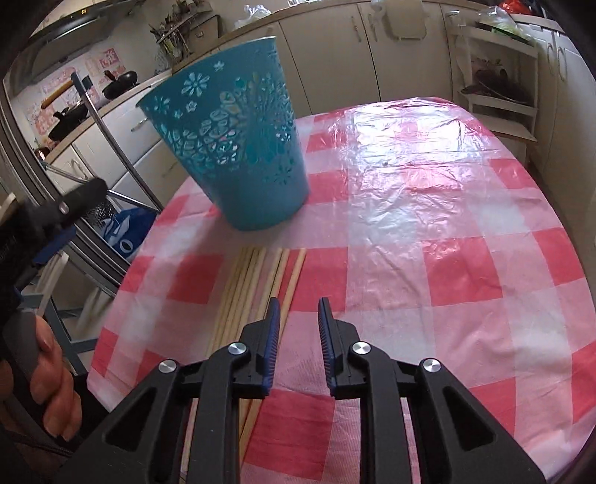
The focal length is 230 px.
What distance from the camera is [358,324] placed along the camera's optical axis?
0.156m

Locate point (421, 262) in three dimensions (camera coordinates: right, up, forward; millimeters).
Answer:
(100, -10, 168)

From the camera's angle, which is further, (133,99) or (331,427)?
(133,99)

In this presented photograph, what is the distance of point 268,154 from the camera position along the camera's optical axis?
0.624ft

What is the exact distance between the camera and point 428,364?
0.061 meters

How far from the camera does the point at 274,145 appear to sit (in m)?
0.188

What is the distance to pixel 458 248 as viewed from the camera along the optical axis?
0.163 meters

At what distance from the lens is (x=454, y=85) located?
70.5 cm

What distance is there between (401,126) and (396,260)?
0.855 ft

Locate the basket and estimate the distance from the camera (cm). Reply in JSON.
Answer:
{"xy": [238, 149], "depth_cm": 17.4}

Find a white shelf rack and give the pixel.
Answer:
(506, 105)

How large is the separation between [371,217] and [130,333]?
0.998ft

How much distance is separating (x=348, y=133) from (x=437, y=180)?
178mm

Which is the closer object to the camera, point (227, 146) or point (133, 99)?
point (227, 146)

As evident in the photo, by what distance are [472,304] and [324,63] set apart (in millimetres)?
1179

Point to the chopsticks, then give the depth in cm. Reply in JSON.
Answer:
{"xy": [253, 283], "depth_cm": 20.7}

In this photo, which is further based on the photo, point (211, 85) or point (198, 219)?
point (198, 219)

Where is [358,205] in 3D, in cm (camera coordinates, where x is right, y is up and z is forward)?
(6.2, 4.6, 22.9)

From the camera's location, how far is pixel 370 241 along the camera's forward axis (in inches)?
7.76

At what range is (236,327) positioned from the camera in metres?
0.183
